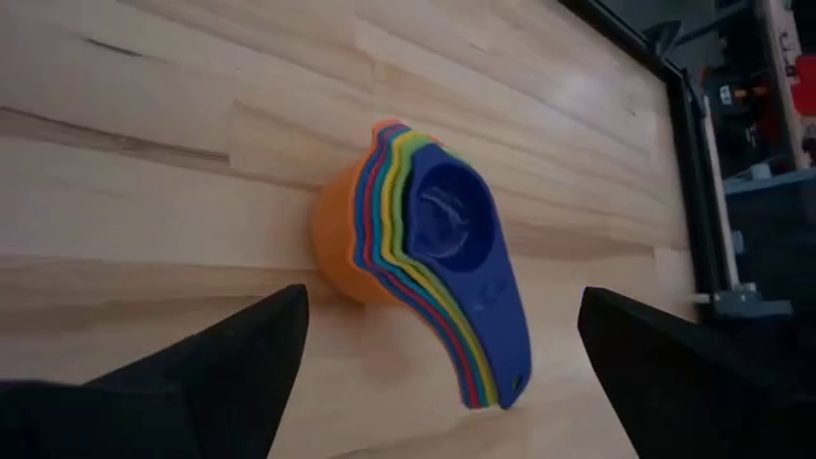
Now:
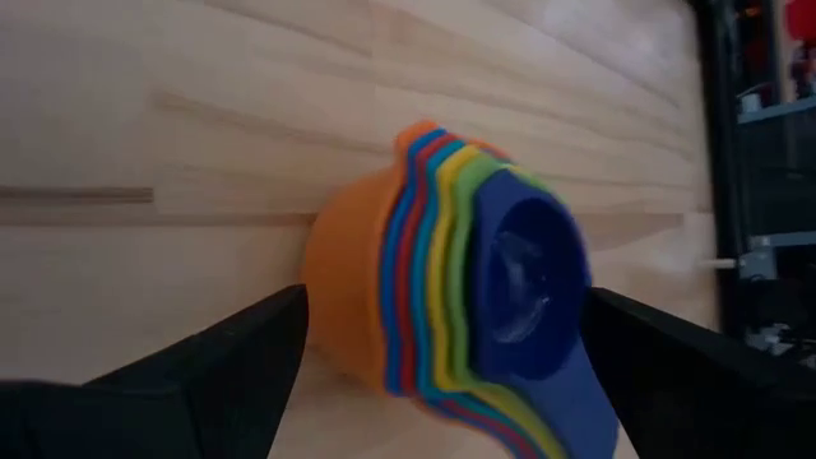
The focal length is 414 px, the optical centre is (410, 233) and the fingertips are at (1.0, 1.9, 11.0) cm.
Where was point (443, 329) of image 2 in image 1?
[388, 227]
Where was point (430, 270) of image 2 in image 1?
[382, 194]
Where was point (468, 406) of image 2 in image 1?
[404, 280]
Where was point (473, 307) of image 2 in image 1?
[407, 216]
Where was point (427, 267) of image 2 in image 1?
[381, 192]
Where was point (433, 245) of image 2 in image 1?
[385, 181]
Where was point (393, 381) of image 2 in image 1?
[359, 259]
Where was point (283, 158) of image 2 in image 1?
[308, 148]
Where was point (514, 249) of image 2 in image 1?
[448, 200]
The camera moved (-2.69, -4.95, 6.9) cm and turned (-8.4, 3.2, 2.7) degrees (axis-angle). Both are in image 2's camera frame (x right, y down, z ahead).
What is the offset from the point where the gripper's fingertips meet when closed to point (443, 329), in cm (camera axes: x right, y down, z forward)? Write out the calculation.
In image 1: (388, 227)
Lens distortion: small
With the camera's turn undone = (388, 227) rotated by (8.4, -3.2, -2.7) degrees = (363, 167)
Disparity in y = 167 - 329 = -162 px
Pixels from centre = 167 - 233 = -66 px
Depth = (focal length × move down - pixels from centre × move ahead) / disparity = (414 × (-4.95) - (-66) × 6.9) / (-162) = (-2049.3 - (-455.4)) / (-162) = -1593.9 / (-162) = 9.8 cm
Right of the camera = (x - centre x) × depth / focal length = (443 - 410) × 9.8 / 414 = 0.8 cm
Down from the camera = (y - centre y) × depth / focal length = (329 - 233) × 9.8 / 414 = 2.3 cm
Offset = (right, down, depth) - fingertips = (0.8, 2.3, 9.8) - (1.0, 1.9, 11.0) = (-0.2, 0.4, -1.2) cm
Between the fingers? yes
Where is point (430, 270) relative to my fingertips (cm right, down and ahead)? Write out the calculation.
In image 1: (382, 194)
Lens distortion: small
With the camera's turn undone = (382, 194) rotated by (8.4, -3.2, -2.7) degrees = (354, 133)
Disparity in y = 133 - 270 = -137 px
Pixels from centre = 133 - 233 = -100 px
Depth = (focal length × move down - pixels from centre × move ahead) / disparity = (414 × (-4.95) - (-100) × 6.9) / (-137) = (-2049.3 - (-690)) / (-137) = -1359.3 / (-137) = 9.9 cm
Right of the camera = (x - centre x) × depth / focal length = (430 - 410) × 9.9 / 414 = 0.5 cm
Down from the camera = (y - centre y) × depth / focal length = (270 - 233) × 9.9 / 414 = 0.9 cm
Offset = (right, down, depth) - fingertips = (0.5, 0.9, 9.9) - (1.0, 1.9, 11.0) = (-0.5, -1.0, -1.1) cm
Between the fingers? maybe
